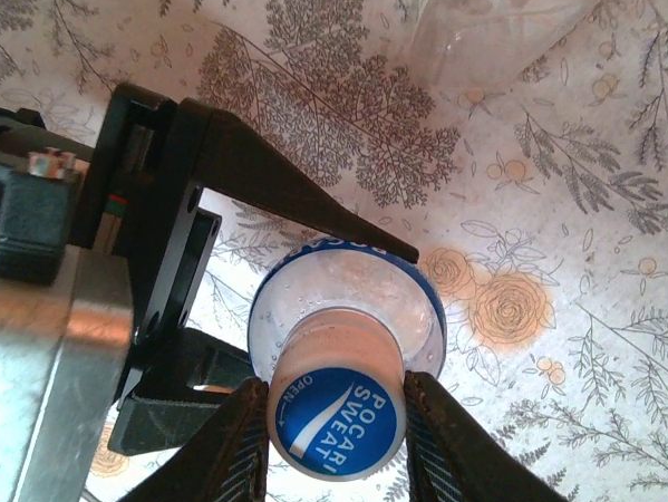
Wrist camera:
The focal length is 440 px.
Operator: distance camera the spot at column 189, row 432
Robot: 13.4cm
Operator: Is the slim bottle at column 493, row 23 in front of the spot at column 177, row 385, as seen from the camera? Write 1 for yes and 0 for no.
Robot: 0
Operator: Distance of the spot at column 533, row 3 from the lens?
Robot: 23.0cm
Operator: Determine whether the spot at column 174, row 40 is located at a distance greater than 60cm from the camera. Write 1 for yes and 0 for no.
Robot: 0
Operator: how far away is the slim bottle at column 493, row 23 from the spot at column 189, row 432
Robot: 24.2cm
